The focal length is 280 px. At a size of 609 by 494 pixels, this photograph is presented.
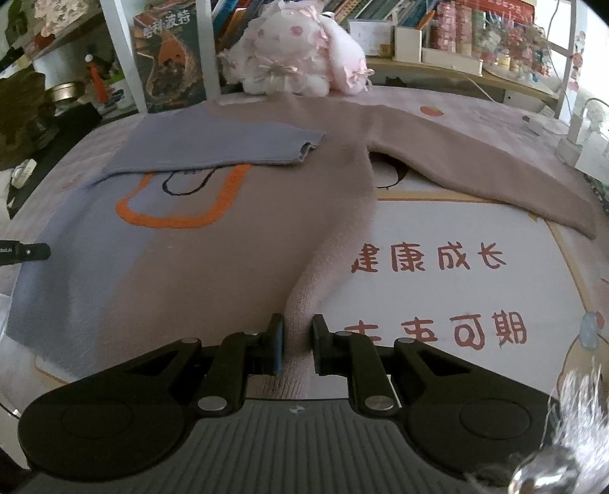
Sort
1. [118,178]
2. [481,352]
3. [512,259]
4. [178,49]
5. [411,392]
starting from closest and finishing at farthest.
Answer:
[411,392], [481,352], [512,259], [118,178], [178,49]

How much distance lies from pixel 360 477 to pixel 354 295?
0.508ft

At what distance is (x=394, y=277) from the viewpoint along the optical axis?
19.2 cm

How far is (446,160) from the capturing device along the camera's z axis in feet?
0.876

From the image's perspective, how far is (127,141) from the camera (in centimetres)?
37.3

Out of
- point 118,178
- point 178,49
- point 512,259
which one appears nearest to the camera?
point 512,259

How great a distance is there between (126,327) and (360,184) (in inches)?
8.56

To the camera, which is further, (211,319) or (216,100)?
(216,100)

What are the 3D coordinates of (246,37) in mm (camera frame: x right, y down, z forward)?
(-82, -371, 378)

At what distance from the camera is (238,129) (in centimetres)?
33.8

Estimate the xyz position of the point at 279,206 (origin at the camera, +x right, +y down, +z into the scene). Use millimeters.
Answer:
(-12, -39, 239)

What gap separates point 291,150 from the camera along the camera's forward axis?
0.282 m

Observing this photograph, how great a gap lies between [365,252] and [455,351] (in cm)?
9.8

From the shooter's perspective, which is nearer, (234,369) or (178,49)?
(234,369)

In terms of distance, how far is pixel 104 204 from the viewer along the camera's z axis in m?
0.281

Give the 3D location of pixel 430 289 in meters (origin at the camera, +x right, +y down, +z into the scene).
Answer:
(0.095, 0.026, 0.181)

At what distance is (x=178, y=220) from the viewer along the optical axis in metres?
0.244

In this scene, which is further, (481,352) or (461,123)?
(461,123)

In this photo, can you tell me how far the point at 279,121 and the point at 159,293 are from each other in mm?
262

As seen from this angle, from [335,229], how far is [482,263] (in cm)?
12.1

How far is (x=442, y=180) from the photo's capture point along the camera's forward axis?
0.799 feet

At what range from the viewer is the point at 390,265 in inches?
7.80

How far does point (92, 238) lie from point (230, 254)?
17.0 cm
